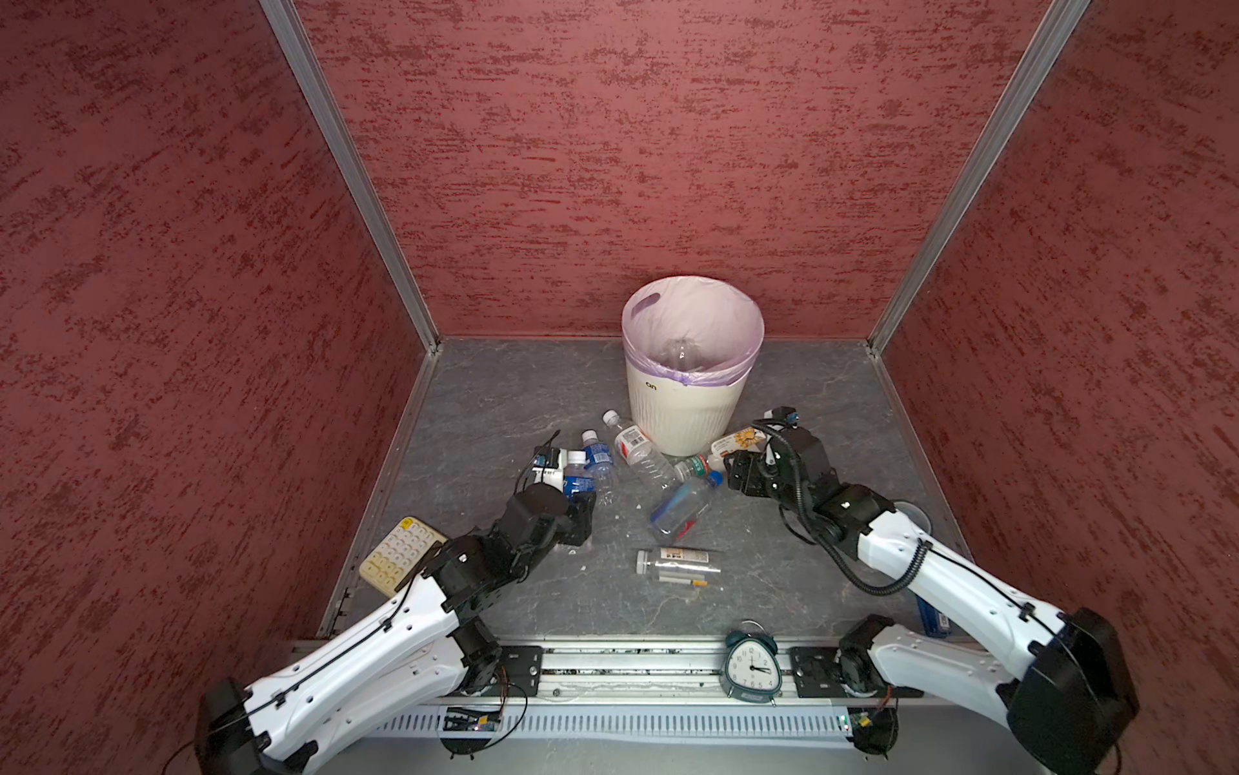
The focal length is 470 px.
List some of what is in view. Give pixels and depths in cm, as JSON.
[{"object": "purple bin liner bag", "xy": [689, 330], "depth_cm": 103.9}, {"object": "white ribbed waste bin", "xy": [675, 418], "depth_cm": 89.9}]
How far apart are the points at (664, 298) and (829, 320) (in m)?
0.513
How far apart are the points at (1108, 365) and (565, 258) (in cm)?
96.5
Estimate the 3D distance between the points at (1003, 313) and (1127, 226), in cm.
23.5
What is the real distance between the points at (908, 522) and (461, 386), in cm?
96.8
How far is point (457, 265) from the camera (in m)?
1.097
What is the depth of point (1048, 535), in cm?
76.1
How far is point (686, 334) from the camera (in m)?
1.042
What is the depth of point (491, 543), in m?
0.579
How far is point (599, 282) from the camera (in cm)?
112.4
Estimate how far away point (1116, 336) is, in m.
0.653
